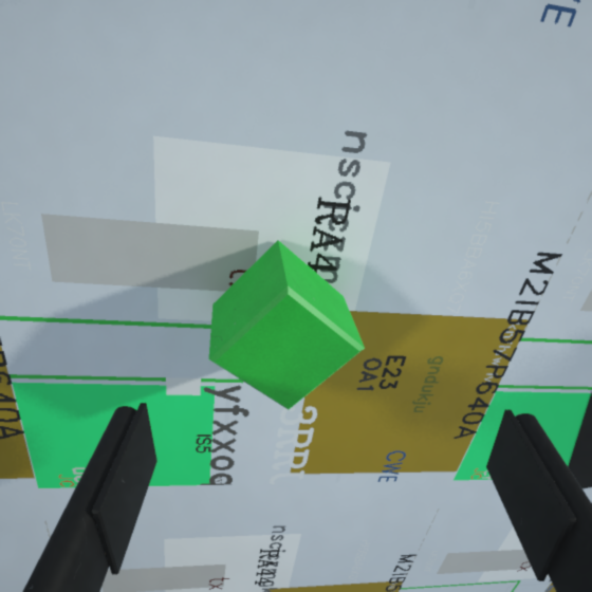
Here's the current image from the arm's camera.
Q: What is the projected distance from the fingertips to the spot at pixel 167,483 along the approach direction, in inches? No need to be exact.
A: 2 in more.
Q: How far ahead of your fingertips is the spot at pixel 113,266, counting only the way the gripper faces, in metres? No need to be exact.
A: 0.05 m in the pointing direction.
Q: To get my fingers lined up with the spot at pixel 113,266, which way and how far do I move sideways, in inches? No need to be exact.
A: It's 3 in to the left.
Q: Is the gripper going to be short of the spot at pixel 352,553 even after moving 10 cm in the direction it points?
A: No
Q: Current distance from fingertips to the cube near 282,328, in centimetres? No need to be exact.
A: Around 3 cm, I'd say.
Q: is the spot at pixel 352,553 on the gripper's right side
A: Yes
